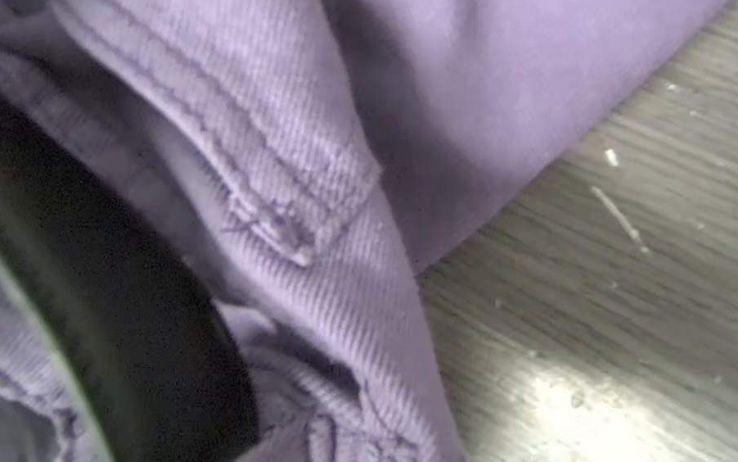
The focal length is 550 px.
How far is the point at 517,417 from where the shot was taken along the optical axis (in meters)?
0.149

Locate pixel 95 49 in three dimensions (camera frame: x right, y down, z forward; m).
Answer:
(-0.044, -0.028, 0.095)

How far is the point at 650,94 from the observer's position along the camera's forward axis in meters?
0.119

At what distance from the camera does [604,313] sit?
133mm

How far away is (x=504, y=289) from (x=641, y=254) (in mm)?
36

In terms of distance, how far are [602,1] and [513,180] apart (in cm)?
4.1

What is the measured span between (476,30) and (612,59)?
29 mm

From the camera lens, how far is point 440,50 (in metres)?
0.108

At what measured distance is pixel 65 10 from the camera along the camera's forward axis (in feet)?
0.312

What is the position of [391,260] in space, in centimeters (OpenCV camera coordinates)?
(0.5, 0.5, 10.1)

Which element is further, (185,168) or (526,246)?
(526,246)

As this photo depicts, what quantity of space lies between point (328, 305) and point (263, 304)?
1.4 centimetres

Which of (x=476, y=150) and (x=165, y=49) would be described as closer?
(x=165, y=49)

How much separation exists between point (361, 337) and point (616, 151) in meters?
0.075

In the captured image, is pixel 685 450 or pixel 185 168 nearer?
pixel 185 168

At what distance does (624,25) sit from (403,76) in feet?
0.151

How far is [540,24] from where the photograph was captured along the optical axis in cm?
10.5

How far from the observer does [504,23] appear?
106 mm

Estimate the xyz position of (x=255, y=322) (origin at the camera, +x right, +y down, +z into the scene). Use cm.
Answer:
(-2.1, 1.6, 11.1)

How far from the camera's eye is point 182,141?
0.335 feet

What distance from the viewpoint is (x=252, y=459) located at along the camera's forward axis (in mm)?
98
